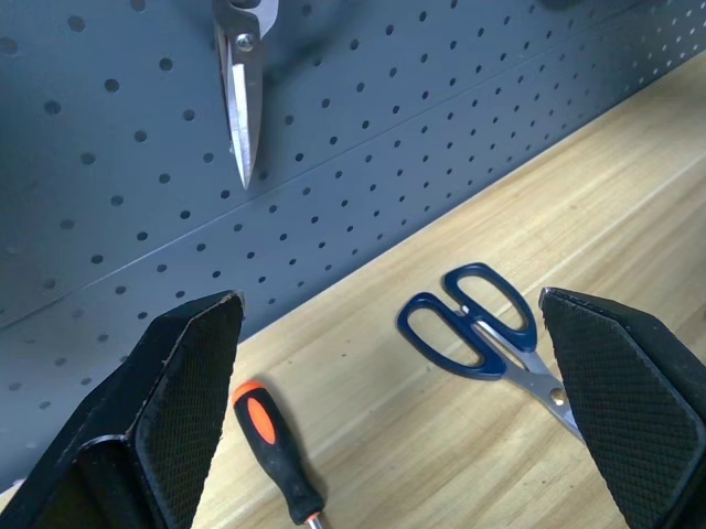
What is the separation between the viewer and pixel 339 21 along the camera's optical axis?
221 millimetres

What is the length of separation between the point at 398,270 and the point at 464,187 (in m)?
0.102

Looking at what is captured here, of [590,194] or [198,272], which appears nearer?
[198,272]

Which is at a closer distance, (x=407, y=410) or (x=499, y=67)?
(x=407, y=410)

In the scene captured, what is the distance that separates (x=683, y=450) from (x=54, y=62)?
0.219m

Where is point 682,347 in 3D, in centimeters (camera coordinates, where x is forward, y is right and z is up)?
(6.9, 5.3, -1.3)

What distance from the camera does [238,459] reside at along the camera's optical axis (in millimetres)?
259

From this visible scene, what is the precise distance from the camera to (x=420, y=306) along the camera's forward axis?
30.5 cm

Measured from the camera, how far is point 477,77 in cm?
30.7

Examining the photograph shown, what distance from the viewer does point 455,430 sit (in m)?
0.252

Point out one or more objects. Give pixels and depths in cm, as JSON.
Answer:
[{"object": "table", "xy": [619, 198], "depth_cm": 35.6}, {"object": "screwdriver", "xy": [276, 451], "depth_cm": 23.7}]

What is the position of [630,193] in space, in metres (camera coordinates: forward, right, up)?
(0.359, 0.231, 0.062)

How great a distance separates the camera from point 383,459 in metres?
0.249

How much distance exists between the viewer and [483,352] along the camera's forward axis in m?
0.272

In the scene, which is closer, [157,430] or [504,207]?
[157,430]

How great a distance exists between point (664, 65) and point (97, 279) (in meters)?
0.564

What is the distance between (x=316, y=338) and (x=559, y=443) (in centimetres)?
16.4

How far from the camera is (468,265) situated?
1.047 feet
